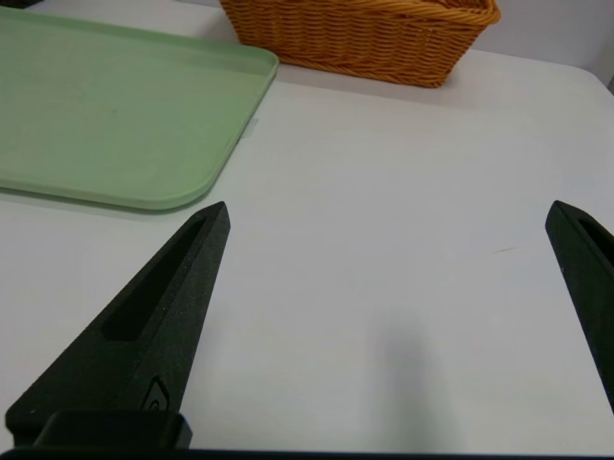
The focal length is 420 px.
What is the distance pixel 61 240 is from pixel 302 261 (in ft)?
0.432

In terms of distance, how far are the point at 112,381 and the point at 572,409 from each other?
0.199 metres

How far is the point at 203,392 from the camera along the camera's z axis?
0.597 ft

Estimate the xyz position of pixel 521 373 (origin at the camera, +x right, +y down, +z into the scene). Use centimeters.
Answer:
(10.5, 7.0, 19.1)

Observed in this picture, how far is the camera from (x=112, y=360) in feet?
0.231

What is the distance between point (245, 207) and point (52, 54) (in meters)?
0.276

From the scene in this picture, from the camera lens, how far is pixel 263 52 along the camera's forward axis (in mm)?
434

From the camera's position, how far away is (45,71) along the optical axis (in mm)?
377

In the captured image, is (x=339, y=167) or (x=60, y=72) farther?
(x=60, y=72)

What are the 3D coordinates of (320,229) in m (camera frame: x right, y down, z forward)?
(0.009, -0.001, 0.258)

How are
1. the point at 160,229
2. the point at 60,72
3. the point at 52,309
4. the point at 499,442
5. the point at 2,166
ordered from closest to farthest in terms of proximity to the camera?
the point at 499,442 → the point at 52,309 → the point at 160,229 → the point at 2,166 → the point at 60,72

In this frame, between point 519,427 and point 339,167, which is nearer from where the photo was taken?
point 519,427

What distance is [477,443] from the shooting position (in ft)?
0.552

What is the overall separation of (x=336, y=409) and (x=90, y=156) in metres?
0.233

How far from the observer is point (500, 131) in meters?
0.366

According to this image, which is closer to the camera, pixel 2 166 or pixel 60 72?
pixel 2 166

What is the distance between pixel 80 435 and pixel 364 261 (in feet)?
0.634

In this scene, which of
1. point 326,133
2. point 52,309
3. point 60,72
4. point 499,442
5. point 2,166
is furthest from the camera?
point 60,72

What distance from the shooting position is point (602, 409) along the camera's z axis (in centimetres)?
17.9

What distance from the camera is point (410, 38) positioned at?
15.51 inches

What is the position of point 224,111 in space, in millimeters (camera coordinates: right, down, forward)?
(-67, -97, 349)

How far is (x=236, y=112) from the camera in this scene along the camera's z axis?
351mm

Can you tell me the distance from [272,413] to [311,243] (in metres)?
0.102
